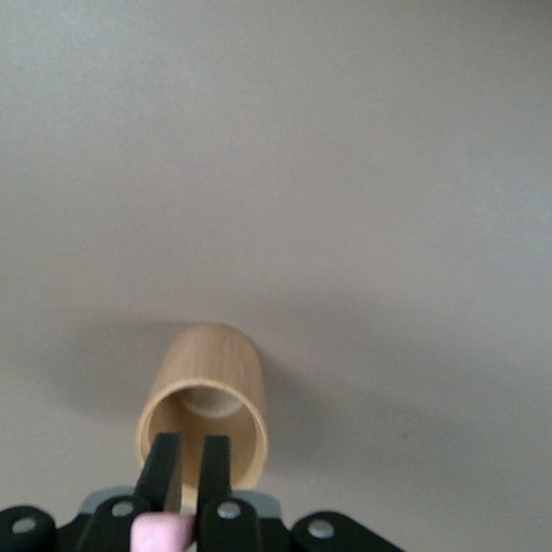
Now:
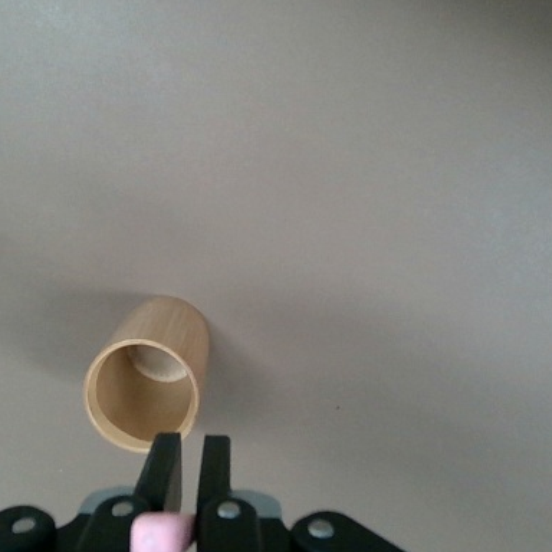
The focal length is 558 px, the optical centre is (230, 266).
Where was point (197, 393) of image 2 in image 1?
[265, 435]
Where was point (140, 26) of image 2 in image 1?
[172, 26]
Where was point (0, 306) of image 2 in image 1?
[29, 343]
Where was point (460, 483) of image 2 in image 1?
[545, 513]
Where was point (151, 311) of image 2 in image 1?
[200, 341]
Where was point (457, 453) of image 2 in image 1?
[540, 480]
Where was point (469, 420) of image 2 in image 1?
out of view
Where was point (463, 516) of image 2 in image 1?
[549, 549]
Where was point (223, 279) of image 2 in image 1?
[274, 301]
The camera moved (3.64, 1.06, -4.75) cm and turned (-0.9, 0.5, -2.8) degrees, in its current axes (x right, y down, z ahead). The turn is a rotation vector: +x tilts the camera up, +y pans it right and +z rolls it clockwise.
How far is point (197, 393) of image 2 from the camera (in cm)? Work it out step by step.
Match in image 1: (265, 435)
Lens distortion: small
Without the rotation = (265, 435) rotated by (0.9, -0.5, 2.8) degrees = (252, 427)
Disparity in x = 252 - 197 = 55 px
Pixels from centre = 252 - 230 = 22 px
Depth = (focal length × move right - pixels from centre × move ahead) / disparity = (558 × 3.64 - 22 × (-4.75)) / 55 = (2031.12 - (-104.5)) / 55 = 2135.62 / 55 = 38.8 cm
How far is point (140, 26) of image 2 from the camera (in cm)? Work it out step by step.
Match in image 1: (172, 26)
Lens distortion: small
Without the rotation = (172, 26) rotated by (0.9, -0.5, 2.8) degrees = (179, 13)
Disparity in x = 179 - 140 = 39 px
Pixels from centre = 179 - 230 = -51 px
Depth = (focal length × move right - pixels from centre × move ahead) / disparity = (558 × 3.64 - (-51) × (-4.75)) / 39 = (2031.12 - 242.25) / 39 = 1788.87 / 39 = 45.9 cm
